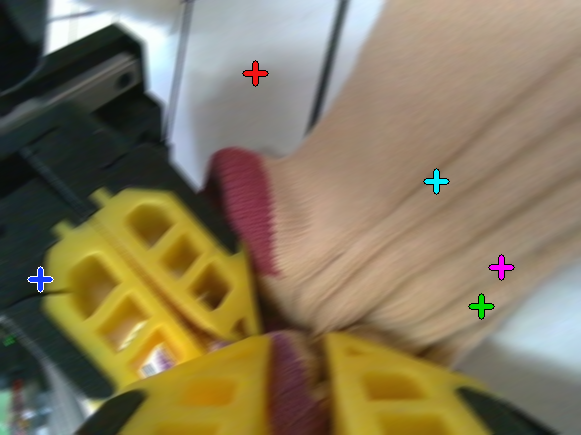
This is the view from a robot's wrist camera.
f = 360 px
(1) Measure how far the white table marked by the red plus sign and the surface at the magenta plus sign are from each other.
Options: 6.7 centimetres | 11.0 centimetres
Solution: 11.0 centimetres
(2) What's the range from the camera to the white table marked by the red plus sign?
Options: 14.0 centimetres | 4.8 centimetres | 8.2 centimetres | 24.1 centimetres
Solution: 14.0 centimetres
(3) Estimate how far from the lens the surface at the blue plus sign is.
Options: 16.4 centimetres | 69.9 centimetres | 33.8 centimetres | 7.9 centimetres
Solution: 7.9 centimetres
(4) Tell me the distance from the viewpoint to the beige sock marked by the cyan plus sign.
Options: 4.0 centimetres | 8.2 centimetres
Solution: 8.2 centimetres
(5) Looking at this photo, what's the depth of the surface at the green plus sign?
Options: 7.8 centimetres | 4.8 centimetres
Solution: 7.8 centimetres
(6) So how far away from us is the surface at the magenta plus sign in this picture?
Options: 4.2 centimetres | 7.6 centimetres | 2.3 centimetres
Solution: 7.6 centimetres
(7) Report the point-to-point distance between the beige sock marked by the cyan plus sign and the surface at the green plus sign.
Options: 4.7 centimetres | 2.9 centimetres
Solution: 2.9 centimetres
